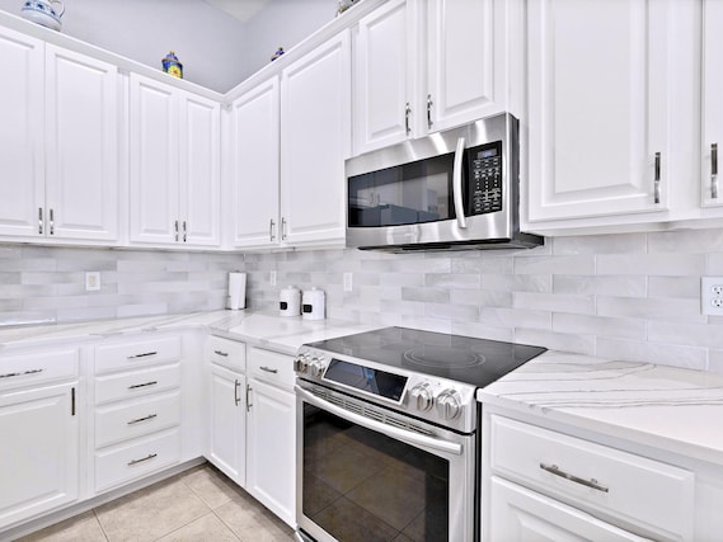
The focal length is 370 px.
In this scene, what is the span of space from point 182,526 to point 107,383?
2.62 ft

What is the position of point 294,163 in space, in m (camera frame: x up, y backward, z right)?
(0.62, -2.17, -0.38)

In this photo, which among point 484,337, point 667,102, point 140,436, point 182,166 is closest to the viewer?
point 667,102

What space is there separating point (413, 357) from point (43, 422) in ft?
5.81

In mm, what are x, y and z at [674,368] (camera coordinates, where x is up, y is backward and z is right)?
(-323, -1204, 1035)

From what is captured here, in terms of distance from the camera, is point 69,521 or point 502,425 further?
point 69,521

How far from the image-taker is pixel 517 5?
127 cm

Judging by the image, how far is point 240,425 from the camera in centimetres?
197

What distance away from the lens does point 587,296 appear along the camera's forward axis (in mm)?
1397

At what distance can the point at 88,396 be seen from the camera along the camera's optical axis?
193 cm

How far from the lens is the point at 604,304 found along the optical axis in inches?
53.5

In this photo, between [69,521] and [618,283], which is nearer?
[618,283]

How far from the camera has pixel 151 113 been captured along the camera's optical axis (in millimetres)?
2395

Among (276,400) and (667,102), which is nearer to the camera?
(667,102)

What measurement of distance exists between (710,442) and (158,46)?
3.57 m

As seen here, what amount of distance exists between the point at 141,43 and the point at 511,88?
267 cm

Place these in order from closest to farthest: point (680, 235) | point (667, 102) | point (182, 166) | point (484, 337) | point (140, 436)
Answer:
1. point (667, 102)
2. point (680, 235)
3. point (484, 337)
4. point (140, 436)
5. point (182, 166)

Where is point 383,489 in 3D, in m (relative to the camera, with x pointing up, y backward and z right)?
(-0.73, -1.25, 0.07)

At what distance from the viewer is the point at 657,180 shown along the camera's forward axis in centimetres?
101

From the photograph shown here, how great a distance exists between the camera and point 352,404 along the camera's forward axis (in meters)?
1.33

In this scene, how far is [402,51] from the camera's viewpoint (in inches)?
63.5

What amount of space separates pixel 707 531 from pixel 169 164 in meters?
2.88

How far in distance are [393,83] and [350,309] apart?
49.0 inches
